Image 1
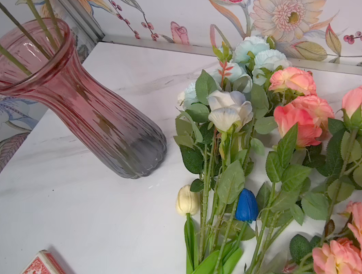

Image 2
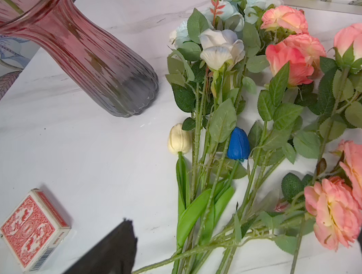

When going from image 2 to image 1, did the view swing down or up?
up
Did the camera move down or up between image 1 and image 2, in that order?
down
